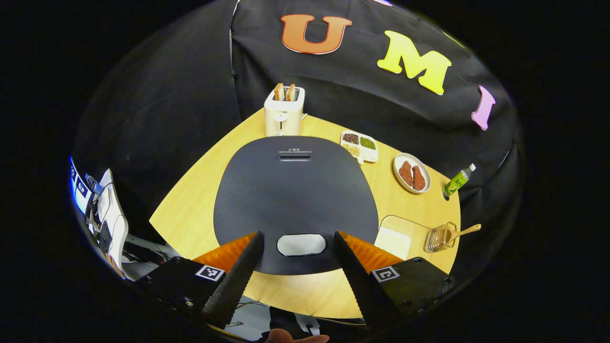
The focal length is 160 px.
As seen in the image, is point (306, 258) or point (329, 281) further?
point (329, 281)

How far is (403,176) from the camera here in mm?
440

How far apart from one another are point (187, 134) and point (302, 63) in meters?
0.721

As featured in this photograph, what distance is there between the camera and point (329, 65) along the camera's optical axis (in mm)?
508

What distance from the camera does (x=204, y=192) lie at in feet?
1.160

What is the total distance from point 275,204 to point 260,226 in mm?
34

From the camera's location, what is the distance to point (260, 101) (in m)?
0.765

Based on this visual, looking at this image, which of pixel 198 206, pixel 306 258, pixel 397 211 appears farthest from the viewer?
pixel 397 211

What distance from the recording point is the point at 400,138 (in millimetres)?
662

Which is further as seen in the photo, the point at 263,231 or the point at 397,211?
the point at 397,211

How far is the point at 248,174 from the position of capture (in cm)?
18.9

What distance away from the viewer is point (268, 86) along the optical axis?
672 millimetres

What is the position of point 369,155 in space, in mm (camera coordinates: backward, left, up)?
(-487, -226, 67)

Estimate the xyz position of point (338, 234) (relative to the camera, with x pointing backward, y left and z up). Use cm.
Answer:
(-14.3, -3.6, -7.2)

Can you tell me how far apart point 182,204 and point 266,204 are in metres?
0.337

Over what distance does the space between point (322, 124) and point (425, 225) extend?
572mm

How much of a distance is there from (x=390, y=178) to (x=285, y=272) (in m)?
0.455

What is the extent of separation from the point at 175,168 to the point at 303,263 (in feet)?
3.126

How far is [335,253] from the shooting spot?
0.139 meters

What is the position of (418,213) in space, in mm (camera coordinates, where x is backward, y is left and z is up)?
(-370, -368, -149)

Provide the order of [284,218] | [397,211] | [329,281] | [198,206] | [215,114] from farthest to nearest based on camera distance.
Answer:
[215,114] > [397,211] > [198,206] > [329,281] > [284,218]

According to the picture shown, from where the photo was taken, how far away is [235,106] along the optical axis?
79.6 cm
